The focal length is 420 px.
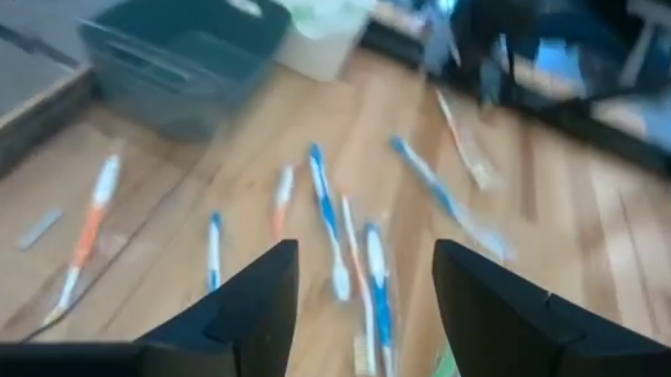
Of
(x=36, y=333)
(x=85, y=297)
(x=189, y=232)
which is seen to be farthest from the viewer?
(x=189, y=232)

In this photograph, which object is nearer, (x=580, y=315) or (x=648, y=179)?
(x=580, y=315)

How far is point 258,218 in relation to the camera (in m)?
0.379

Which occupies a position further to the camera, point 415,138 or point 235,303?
point 415,138

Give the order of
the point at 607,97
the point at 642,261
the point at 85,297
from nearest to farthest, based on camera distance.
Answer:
the point at 85,297 < the point at 642,261 < the point at 607,97

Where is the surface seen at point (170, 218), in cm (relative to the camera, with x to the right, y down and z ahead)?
(-14.0, 2.5, 35.3)

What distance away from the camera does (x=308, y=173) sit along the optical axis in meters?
0.435

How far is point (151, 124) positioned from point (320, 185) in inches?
6.88

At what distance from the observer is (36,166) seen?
348 millimetres

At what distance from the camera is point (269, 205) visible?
15.47 inches

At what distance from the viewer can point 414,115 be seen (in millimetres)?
556

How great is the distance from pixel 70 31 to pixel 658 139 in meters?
2.032

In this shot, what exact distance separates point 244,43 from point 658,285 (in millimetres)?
569

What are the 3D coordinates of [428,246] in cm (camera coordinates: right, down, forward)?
(9.2, 5.8, 41.7)

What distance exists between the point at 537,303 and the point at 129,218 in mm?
339

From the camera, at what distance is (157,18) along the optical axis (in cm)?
45.4

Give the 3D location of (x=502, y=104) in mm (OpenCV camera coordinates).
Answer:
(253, -126, 625)

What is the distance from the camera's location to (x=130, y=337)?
0.939 feet

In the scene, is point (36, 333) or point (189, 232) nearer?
point (36, 333)

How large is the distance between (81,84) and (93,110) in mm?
26

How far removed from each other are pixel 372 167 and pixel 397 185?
0.111 ft

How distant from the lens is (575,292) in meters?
0.433

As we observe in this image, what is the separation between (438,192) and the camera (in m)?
0.471
